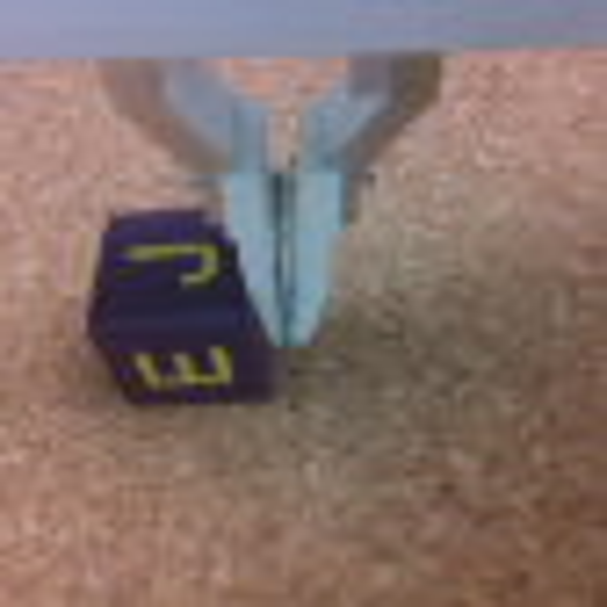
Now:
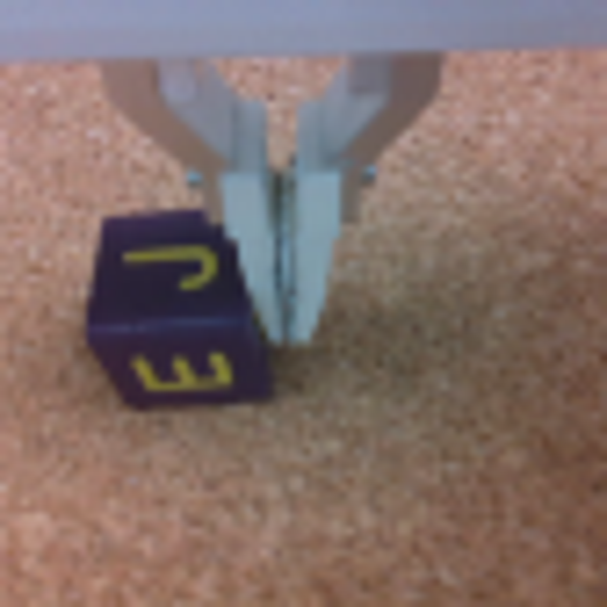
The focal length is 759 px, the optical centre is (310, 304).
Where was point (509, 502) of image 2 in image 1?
[166, 510]
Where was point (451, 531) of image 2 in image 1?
[105, 538]
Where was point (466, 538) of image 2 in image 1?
[116, 545]
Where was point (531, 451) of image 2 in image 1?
[199, 462]
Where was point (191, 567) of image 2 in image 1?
out of view
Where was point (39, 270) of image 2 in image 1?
out of view
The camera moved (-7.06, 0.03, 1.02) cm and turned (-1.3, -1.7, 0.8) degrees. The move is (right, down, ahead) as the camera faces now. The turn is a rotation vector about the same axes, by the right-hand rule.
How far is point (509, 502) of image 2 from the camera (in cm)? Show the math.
In image 1: (166, 510)
Lens distortion: small
Corrected for the turn = (166, 510) rotated by (1.3, 1.7, -0.8) degrees = (193, 492)
Shift in x = 193 − 509 = -316 px
Pixels from centre = 193 − 310 = -117 px
Depth = (focal length × move right − pixels from centre × move ahead) ÷ shift = (759 × (-7.06) − (-117) × 1.02) ÷ (-316) = (-5358.54 − (-119.34)) ÷ (-316) = -5239.2 ÷ (-316) = 16.6 cm
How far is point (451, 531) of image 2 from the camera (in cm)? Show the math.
In image 1: (105, 538)
Lens distortion: small
Corrected for the turn = (105, 538) rotated by (1.3, 1.7, -0.8) degrees = (133, 520)
Shift in x = 133 − 451 = -318 px
Pixels from centre = 133 − 310 = -177 px
Depth = (focal length × move right − pixels from centre × move ahead) ÷ shift = (759 × (-7.06) − (-177) × 1.02) ÷ (-318) = (-5358.54 − (-180.54)) ÷ (-318) = -5178 ÷ (-318) = 16.3 cm
